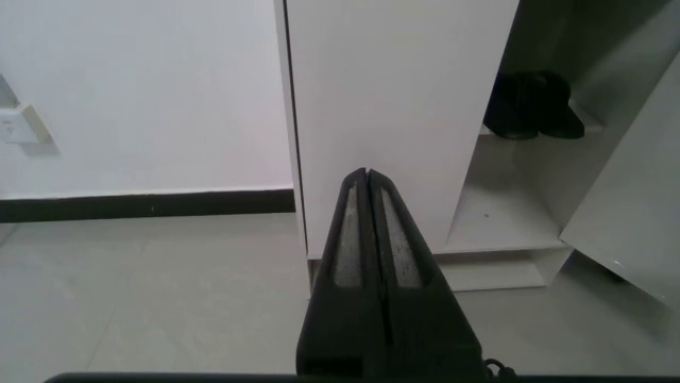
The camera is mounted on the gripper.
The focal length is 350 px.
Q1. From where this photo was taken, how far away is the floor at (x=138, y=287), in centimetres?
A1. Roughly 69.9 cm

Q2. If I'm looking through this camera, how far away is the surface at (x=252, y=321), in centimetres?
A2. Roughly 64.4 cm

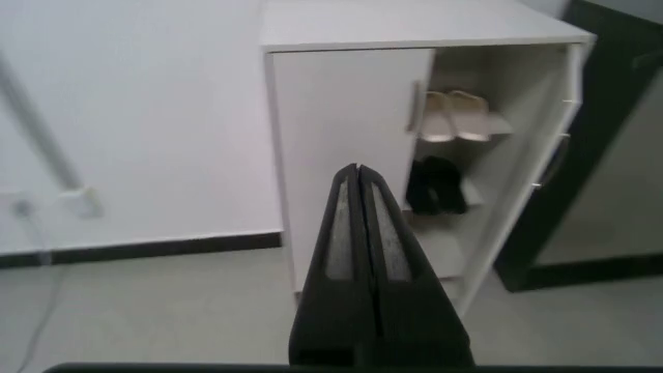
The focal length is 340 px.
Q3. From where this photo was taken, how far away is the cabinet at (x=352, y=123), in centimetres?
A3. Roughly 54.5 cm

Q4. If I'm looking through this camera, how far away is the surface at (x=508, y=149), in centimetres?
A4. Roughly 70.6 cm

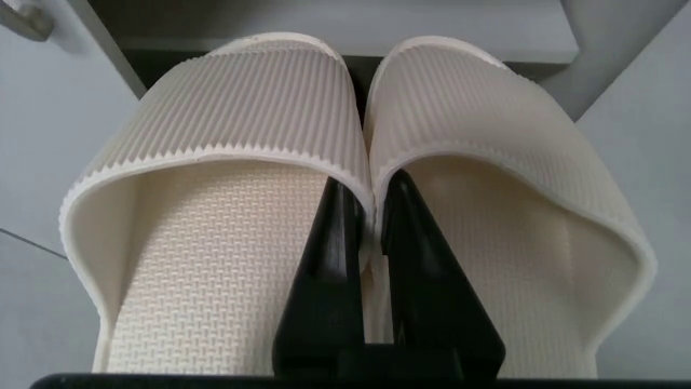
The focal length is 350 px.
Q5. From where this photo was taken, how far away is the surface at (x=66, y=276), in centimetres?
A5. Roughly 76.8 cm

